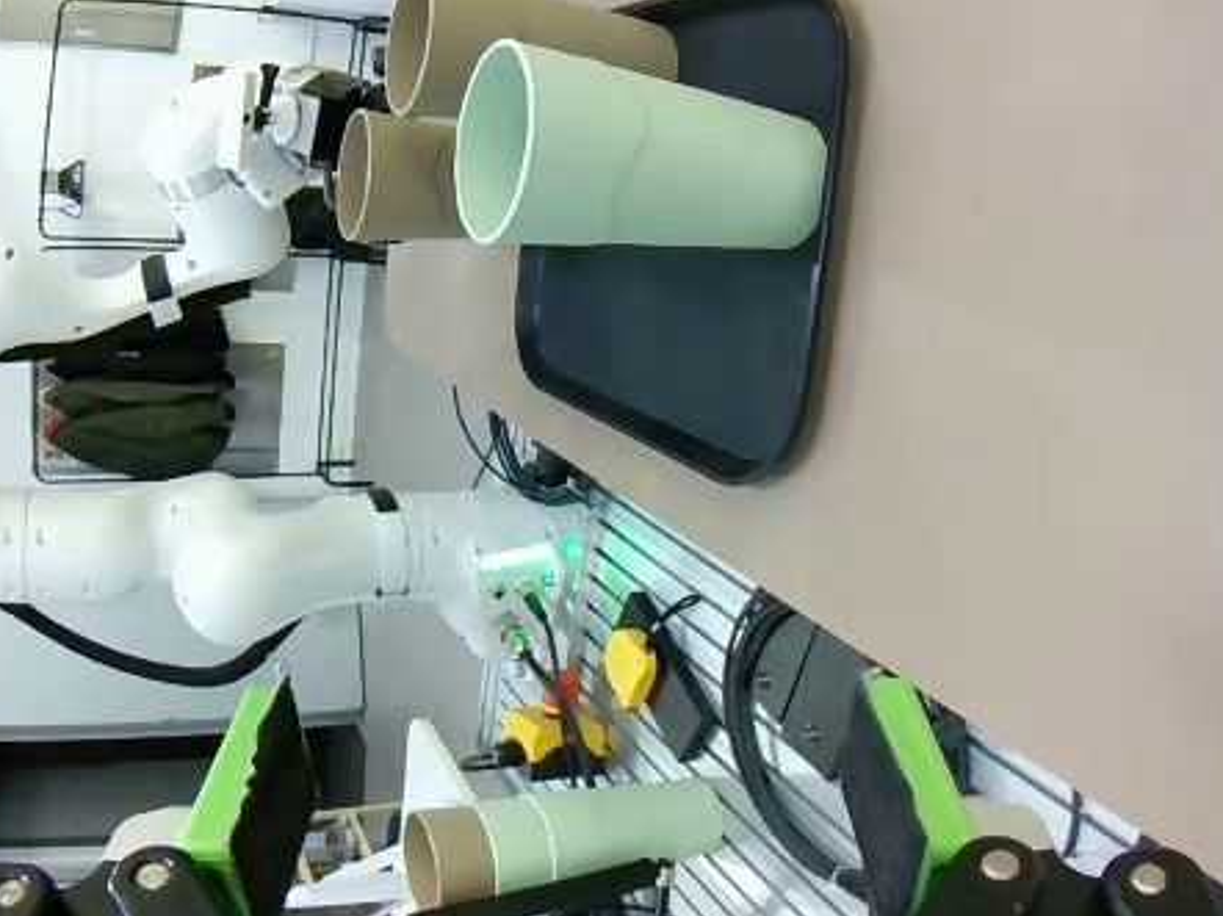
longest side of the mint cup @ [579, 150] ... 6.7 in.
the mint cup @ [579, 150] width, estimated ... 2.8 in.
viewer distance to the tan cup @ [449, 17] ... 19.3 in.
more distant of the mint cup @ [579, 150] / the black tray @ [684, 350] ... The black tray.
